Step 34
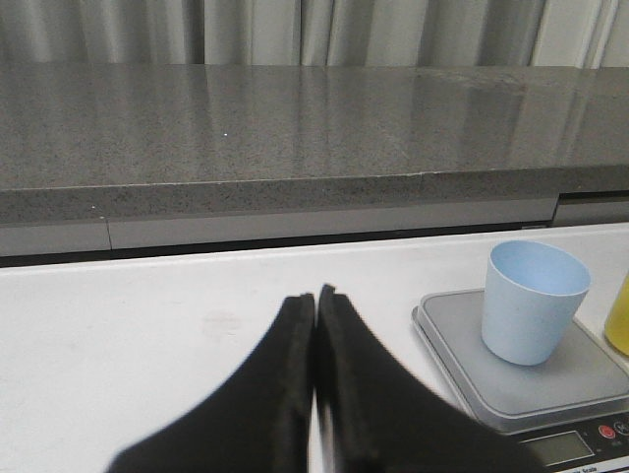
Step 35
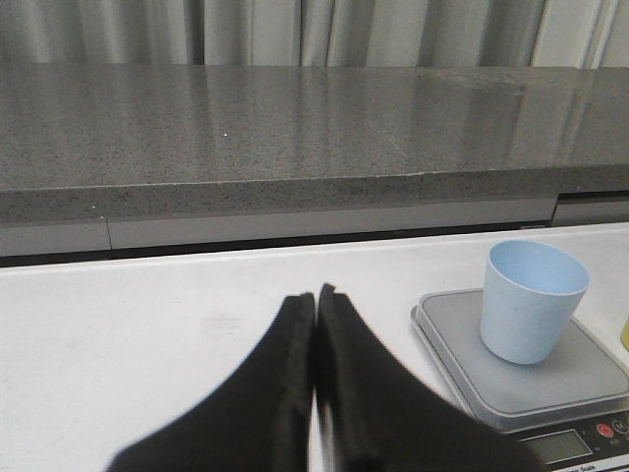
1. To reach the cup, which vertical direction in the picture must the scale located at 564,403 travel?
Up.
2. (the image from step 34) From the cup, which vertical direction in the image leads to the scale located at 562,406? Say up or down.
Down.
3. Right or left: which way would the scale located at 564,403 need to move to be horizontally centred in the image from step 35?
Left.
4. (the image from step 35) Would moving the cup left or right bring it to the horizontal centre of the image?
Left.
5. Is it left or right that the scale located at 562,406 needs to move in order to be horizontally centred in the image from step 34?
Left.
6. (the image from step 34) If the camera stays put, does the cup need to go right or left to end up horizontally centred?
Left.
